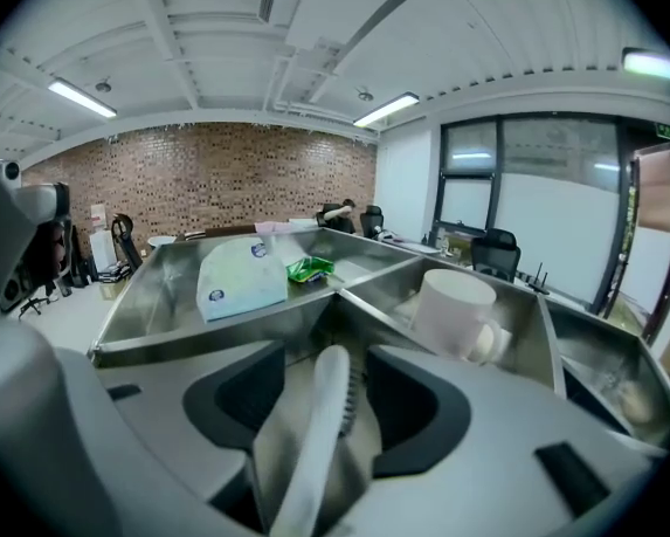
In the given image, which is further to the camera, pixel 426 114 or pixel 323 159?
pixel 323 159

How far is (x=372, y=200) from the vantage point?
12.741 ft

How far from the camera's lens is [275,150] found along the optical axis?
2717mm

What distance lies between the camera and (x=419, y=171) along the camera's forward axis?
8.530 feet

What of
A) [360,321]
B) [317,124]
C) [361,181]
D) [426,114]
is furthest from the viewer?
[361,181]

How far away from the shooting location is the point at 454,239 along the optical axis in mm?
2544

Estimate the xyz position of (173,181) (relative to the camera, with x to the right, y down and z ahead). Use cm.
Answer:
(-276.8, -144.4, 216.3)

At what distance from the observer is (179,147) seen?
1988mm

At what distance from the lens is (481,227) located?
2.151 meters

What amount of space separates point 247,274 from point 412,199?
3236mm

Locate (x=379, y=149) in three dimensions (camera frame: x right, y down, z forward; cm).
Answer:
(99.2, -258.0, 333.0)

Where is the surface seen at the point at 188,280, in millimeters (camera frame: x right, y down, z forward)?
(-330, 32, 332)

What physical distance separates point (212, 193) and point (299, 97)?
2.247 metres

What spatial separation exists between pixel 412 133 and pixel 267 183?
2.790 m

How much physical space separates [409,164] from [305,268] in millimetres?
3317

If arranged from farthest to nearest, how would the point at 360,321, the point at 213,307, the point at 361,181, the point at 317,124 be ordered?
1. the point at 361,181
2. the point at 317,124
3. the point at 213,307
4. the point at 360,321

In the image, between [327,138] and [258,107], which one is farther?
[327,138]

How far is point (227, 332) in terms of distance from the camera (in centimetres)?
13.1

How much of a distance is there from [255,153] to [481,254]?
356.2cm

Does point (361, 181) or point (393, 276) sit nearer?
point (393, 276)

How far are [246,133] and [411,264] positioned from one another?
354.7cm

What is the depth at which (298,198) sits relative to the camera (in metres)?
3.258

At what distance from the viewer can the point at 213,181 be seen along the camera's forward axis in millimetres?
2482
